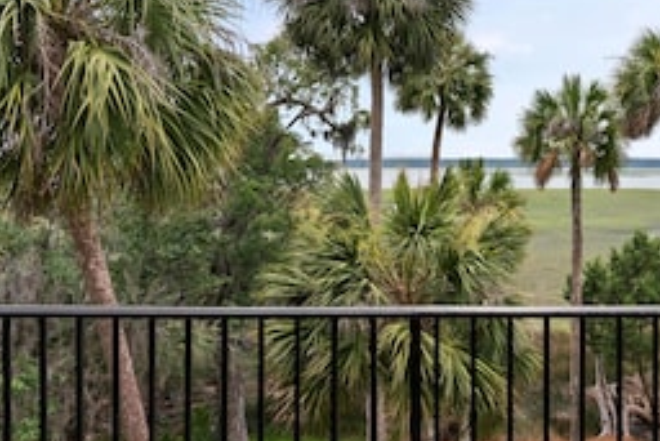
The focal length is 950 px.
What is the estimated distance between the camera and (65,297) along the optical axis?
15679 millimetres

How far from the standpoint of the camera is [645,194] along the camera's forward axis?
22.1 metres

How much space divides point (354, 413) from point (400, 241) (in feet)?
10.5

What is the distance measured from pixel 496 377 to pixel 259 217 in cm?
896

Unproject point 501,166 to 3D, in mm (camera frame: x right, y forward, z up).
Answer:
(3411, 18464, 1073)

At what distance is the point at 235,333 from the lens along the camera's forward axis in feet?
54.8

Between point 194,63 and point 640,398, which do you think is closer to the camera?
point 194,63

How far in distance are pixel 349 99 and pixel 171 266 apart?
20.3ft

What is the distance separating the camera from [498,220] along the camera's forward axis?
33.9 ft

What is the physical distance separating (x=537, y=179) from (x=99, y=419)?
29.3 feet

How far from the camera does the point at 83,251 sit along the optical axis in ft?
26.6

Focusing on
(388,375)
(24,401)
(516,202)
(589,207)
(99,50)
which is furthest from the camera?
(589,207)

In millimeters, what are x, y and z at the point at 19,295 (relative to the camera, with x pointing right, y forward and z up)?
(-4746, 15747, -1142)

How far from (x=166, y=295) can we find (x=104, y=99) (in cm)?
1042

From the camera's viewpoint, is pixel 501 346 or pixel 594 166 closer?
pixel 501 346

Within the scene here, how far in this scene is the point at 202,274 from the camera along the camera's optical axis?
55.3 ft

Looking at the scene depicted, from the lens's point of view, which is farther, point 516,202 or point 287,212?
point 287,212

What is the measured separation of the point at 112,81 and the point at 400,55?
32.2 ft

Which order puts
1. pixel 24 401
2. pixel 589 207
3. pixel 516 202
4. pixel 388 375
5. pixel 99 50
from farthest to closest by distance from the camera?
1. pixel 589 207
2. pixel 24 401
3. pixel 516 202
4. pixel 388 375
5. pixel 99 50

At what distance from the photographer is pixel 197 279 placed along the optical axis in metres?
16.9

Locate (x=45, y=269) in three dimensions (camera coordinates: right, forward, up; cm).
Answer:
(-430, 1548, -73)

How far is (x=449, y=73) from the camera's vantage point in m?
20.1

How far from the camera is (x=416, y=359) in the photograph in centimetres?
217
